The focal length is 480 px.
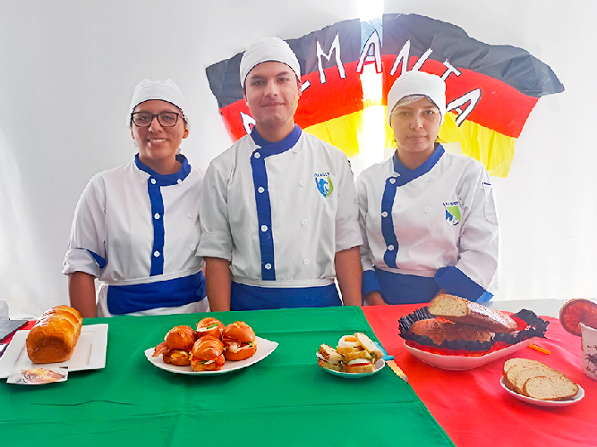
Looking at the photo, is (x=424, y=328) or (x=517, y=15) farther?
(x=517, y=15)

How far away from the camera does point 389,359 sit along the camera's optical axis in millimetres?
1125

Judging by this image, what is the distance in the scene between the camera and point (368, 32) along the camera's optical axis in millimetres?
3178

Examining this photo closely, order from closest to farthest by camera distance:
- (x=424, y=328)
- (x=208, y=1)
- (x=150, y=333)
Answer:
(x=424, y=328)
(x=150, y=333)
(x=208, y=1)

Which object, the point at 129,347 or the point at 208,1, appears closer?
the point at 129,347

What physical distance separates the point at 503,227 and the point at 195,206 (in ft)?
7.37

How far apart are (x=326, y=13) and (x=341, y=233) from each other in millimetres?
1826

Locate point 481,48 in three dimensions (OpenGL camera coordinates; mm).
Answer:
(1219, 1168, -3188)

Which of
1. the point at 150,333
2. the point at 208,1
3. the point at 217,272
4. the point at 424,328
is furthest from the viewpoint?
the point at 208,1

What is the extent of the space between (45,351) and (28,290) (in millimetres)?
2648

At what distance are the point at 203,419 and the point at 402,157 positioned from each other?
149 cm

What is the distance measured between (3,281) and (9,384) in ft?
9.36

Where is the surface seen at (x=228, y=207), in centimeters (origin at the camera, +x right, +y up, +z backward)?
(-28, 6, -195)

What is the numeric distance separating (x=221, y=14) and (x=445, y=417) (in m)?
2.95

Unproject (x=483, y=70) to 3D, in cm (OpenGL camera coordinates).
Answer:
(124, 103, -321)

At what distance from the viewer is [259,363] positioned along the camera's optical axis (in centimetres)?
114

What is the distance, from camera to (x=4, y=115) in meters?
3.28

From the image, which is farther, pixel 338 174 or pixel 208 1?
pixel 208 1

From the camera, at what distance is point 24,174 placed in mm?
3316

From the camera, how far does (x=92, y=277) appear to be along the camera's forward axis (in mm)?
2045

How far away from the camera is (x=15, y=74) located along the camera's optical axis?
10.6ft

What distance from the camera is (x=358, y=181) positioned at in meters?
2.17

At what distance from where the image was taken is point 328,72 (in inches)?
126
